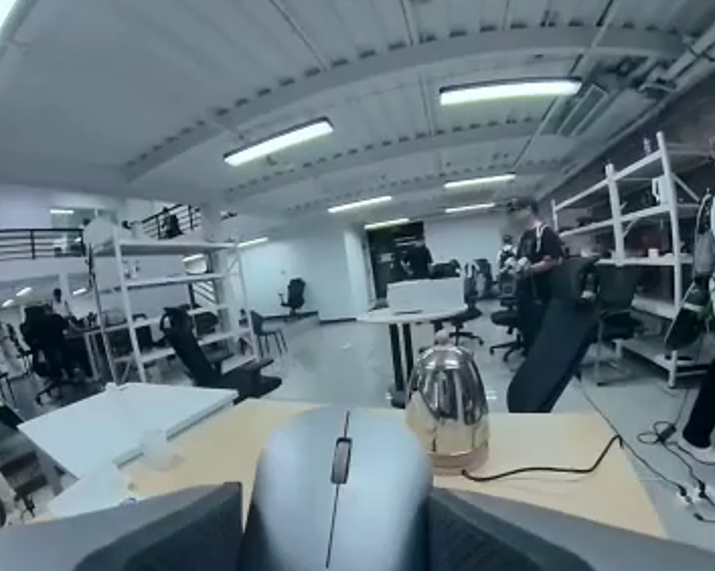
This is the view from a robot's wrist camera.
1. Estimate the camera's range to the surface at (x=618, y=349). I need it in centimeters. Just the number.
278.2
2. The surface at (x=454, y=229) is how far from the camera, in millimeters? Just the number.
5437
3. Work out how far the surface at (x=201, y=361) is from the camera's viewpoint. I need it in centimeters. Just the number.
173.4
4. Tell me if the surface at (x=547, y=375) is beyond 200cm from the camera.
no
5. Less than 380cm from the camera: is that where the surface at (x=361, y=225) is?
no
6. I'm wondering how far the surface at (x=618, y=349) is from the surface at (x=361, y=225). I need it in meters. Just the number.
4.328
